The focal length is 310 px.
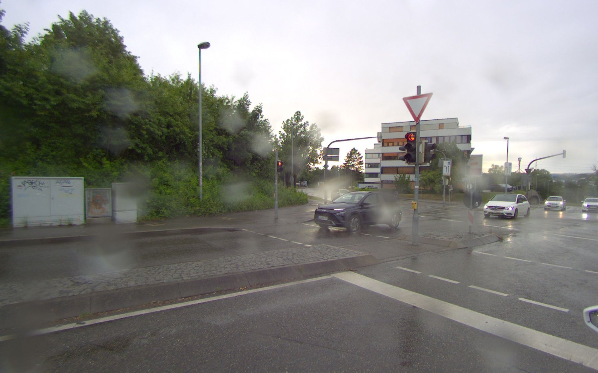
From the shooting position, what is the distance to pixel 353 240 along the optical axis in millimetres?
8958

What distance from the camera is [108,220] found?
35.9ft

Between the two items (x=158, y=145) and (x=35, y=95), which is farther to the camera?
(x=158, y=145)

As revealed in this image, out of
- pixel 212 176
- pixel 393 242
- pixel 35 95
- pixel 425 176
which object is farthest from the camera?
pixel 425 176

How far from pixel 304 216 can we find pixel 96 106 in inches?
398

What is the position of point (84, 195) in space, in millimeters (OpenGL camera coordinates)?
(-7442, -225, -10517)

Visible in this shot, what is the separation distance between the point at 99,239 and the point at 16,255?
3.40 metres

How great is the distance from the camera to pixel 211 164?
18.3 meters

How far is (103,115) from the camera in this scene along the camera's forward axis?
43.4 ft

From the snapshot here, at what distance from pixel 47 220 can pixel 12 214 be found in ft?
2.82

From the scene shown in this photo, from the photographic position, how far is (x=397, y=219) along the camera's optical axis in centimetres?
1320

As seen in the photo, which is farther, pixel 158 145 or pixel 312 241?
pixel 158 145

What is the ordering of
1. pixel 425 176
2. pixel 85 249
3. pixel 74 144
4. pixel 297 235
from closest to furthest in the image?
pixel 297 235
pixel 85 249
pixel 74 144
pixel 425 176

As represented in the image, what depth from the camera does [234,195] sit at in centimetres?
1784

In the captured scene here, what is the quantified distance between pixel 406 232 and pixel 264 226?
5.10 metres

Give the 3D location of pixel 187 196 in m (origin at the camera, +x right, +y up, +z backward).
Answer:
(-5.50, -0.35, -14.86)

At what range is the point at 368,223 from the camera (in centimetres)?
1202

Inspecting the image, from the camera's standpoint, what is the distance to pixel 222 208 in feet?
52.9

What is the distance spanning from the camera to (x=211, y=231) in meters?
10.2

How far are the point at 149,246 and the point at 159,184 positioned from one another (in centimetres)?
291

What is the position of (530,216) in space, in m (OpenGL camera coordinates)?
(14.21, -1.66, -18.99)

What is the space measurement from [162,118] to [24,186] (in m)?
8.43

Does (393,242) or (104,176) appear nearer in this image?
(393,242)
